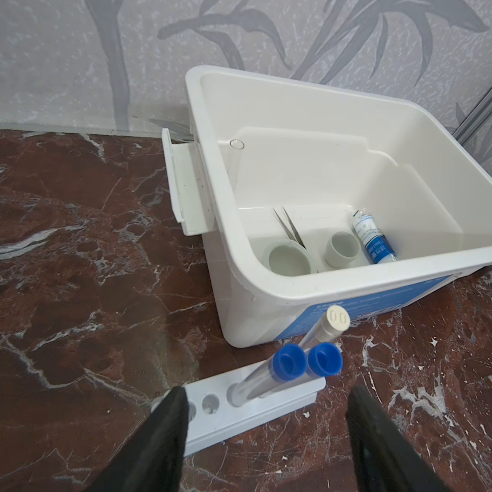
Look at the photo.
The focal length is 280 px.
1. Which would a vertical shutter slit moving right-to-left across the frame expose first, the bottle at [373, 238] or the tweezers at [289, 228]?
The bottle
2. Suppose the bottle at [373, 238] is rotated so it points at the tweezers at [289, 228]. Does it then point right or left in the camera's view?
Left
